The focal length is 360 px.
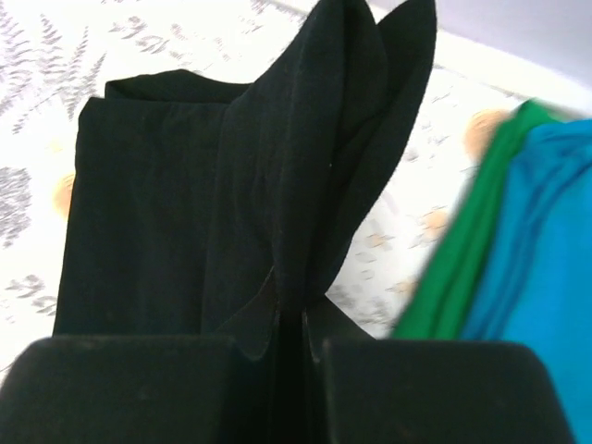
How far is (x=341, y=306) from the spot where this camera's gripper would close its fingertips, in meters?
0.10

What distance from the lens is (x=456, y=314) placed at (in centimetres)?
21.2

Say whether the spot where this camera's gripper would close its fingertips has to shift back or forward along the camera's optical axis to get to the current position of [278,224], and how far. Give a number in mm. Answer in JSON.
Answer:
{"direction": "back", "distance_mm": 46}

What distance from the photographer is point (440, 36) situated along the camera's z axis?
0.25 m

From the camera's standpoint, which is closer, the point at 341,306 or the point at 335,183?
the point at 335,183

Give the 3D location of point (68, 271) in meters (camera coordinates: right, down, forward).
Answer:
(-0.157, 0.031, 0.248)

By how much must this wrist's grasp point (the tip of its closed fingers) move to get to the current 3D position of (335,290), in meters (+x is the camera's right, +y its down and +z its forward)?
(0.027, 0.024, 0.094)

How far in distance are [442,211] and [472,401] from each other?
226 mm

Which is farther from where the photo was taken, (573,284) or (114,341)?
(573,284)

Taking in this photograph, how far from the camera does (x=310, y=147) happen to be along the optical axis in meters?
0.10

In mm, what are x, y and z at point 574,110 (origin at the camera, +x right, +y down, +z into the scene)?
(180, -75, 233)

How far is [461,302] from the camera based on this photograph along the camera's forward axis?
0.697 ft

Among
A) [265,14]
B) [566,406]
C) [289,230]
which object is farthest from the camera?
[265,14]

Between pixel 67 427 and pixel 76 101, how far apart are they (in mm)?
294

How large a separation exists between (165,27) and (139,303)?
0.646 ft

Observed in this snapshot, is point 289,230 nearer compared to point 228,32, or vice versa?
point 289,230

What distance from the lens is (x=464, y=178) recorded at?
0.24 meters

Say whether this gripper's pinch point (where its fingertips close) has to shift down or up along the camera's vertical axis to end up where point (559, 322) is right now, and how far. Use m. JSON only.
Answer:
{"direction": "down", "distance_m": 0.032}

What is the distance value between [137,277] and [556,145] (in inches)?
10.65

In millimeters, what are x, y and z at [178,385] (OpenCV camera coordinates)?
(-10, 14, 32)

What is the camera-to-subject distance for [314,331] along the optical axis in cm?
8.2

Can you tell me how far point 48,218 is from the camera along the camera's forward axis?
0.26 meters

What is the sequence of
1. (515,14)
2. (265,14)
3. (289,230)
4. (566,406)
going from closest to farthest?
(289,230), (566,406), (515,14), (265,14)

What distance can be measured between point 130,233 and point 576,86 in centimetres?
31.2

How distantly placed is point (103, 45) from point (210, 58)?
0.269 ft

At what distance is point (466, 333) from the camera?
0.673 ft

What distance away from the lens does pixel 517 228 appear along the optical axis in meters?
0.20
